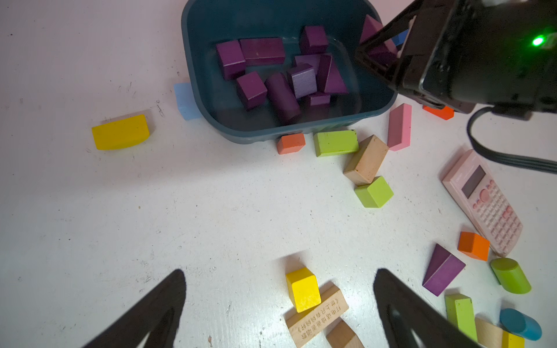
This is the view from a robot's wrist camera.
[request] In the camera frame (x right, y down, z forward), what are the coordinates of the purple bar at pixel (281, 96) if the origin is placed at the point where the gripper's fingertips meet? Use cm.
[reply] (0.3, -13.9, 15.1)
